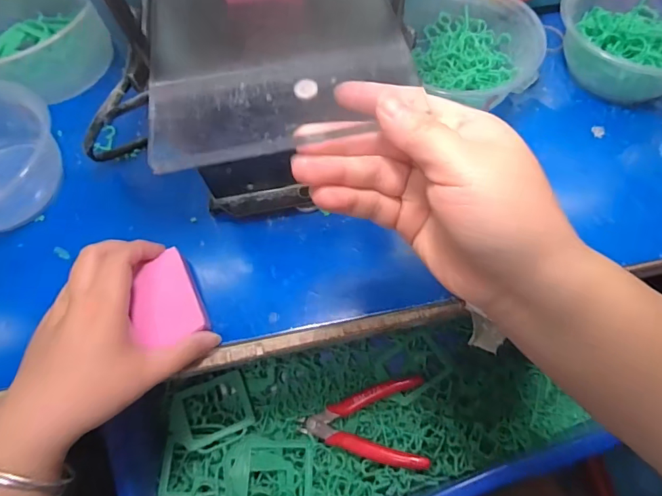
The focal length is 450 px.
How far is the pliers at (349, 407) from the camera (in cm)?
41.4
